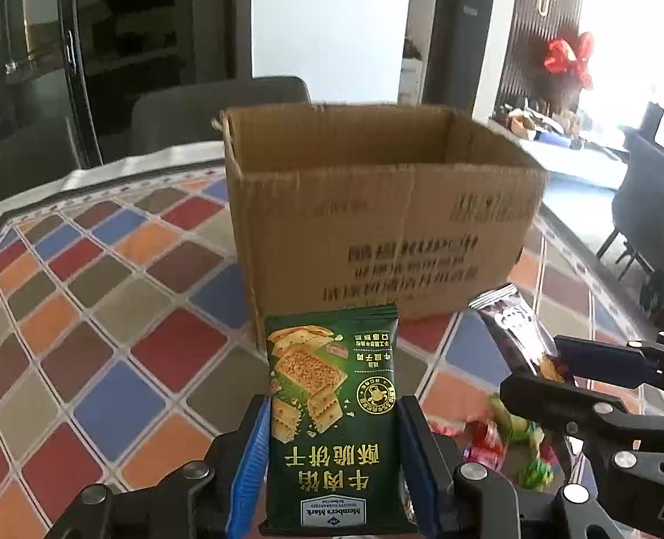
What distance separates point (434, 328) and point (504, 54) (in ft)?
8.425

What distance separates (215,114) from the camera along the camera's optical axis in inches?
24.78

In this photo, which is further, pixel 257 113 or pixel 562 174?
pixel 562 174

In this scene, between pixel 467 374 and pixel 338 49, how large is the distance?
1335mm

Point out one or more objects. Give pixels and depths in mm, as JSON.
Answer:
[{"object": "open brown cardboard box", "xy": [384, 223], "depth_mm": 216}, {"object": "chequered multicoloured cloth", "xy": [119, 338], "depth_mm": 273}]

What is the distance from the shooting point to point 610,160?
7.267ft

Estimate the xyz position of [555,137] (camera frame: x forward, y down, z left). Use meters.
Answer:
(1.993, -0.975, -1.536)

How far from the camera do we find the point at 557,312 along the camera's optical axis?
32.4cm

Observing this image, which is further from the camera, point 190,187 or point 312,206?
point 190,187

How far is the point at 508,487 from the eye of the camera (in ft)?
0.206

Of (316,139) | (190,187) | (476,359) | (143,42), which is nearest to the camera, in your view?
(476,359)

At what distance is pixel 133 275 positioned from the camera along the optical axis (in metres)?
0.337

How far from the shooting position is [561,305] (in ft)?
1.095

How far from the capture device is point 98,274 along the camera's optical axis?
338 mm

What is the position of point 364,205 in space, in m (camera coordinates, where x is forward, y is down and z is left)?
(0.202, -0.037, -0.019)

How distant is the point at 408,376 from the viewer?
26.3 centimetres

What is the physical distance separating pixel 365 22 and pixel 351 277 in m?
1.330

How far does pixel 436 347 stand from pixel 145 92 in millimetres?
3394
